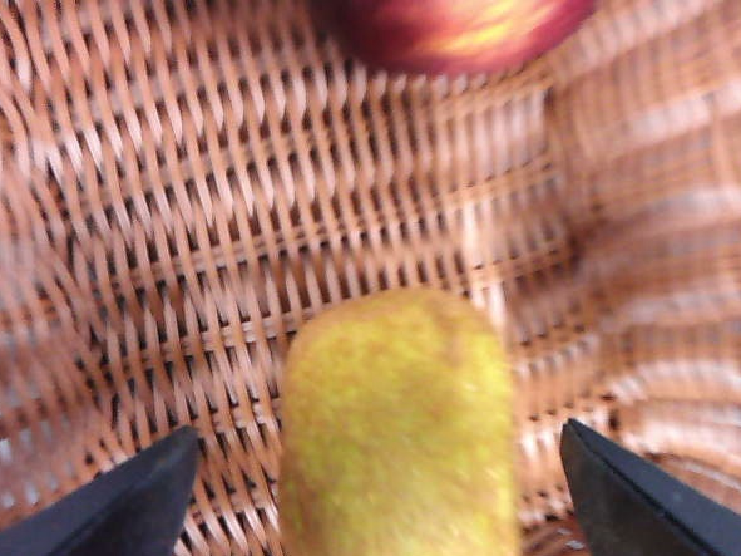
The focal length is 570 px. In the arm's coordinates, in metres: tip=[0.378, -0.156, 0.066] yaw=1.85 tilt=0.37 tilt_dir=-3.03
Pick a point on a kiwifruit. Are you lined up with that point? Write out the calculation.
Kiwifruit: pixel (398, 439)
Going straight down, the gripper lands at: (386, 438)
Offset right in the image ≈ 0.001 m
Offset up in the image ≈ 0.004 m
Image right, in the arm's axes = (cos(yaw), sin(yaw)) = (cos(1.85), sin(1.85)) = (-0.276, 0.961)
Image up, in the arm's axes = (-sin(yaw), cos(yaw)) = (-0.961, -0.276)
Move = offset right × image right + offset up × image up = 0.001 × (-0.276, 0.961) + 0.004 × (-0.961, -0.276) = (-0.004, 0.000) m
Target = tip + move = (0.378, -0.156) + (-0.004, 0.000) = (0.374, -0.156) m
Length of the move = √((-0.004)² + 0.000²) = 0.004 m
Lined up (within 0.02 m)? 0.004 < 0.02, so yes
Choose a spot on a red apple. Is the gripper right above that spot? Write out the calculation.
Red apple: pixel (454, 25)
Going straight down, the gripper lands at: (386, 438)
Offset right in the image ≈ 0.012 m
Offset up in the image ≈ 0.082 m
Image right, in the arm's axes = (cos(yaw), sin(yaw)) = (cos(1.85), sin(1.85)) = (-0.276, 0.961)
Image up, in the arm's axes = (-sin(yaw), cos(yaw)) = (-0.961, -0.276)
Move = offset right × image right + offset up × image up = 0.012 × (-0.276, 0.961) + 0.082 × (-0.961, -0.276) = (-0.082, -0.011) m
Target = tip + move = (0.378, -0.156) + (-0.082, -0.011) = (0.296, -0.167) m
Length of the move = √((-0.082)² + (-0.011)²) = 0.083 m
Lined up (within 0.02 m)? 0.083 ≥ 0.02, so no
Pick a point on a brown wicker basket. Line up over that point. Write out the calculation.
Brown wicker basket: pixel (159, 188)
Going straight down, the gripper lands at: (386, 438)
Offset right in the image ≈ -0.056 m
Offset up in the image ≈ 0.059 m
Image right, in the arm's axes = (cos(yaw), sin(yaw)) = (cos(1.85), sin(1.85)) = (-0.276, 0.961)
Image up, in the arm's axes = (-sin(yaw), cos(yaw)) = (-0.961, -0.276)
Move = offset right × image right + offset up × image up = -0.056 × (-0.276, 0.961) + 0.059 × (-0.961, -0.276) = (-0.041, -0.070) m
Target = tip + move = (0.378, -0.156) + (-0.041, -0.070) = (0.337, -0.226) m
Length of the move = √((-0.041)² + (-0.070)²) = 0.081 m
Lined up to begin with (within 0.02 m)? 0.081 ≥ 0.02, so no
